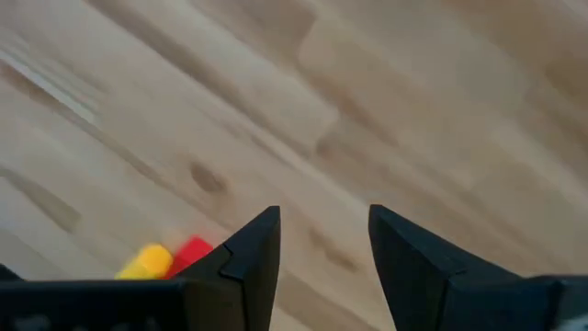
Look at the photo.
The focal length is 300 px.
<question>Which of the gripper's sides, right or left, faces the red bar block near (195, 249) from the wrist camera's view?
A: left
B: right</question>
<answer>A</answer>
<question>Suppose you stand behind the camera facing the same way. Which shoulder, left or right, is the yellow block near (148, 267) farther from?
A: left
B: right</question>
<answer>B</answer>
